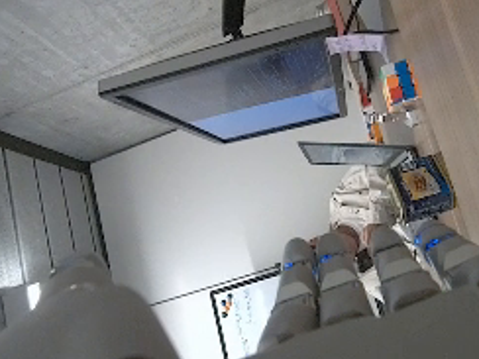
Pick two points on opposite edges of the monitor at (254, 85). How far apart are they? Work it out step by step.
Real size ≈ 35.4 cm
Opposite edges: (144, 113), (340, 64)
Size in the image = √((340 - 144)² + (113 - 64)²) = 202 px
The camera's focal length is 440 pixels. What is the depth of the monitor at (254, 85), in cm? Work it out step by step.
Distance from the camera = focal length · real size / size in the image = 440 · 35.4 / 202 = 77.1 cm
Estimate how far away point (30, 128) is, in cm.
206.2
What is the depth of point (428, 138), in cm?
72.5
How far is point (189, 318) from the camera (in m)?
2.401
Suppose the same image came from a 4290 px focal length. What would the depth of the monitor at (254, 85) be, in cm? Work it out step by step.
Distance from the camera = focal length · real size / size in the image = 4290 · 35.4 / 202 = 751.8 cm
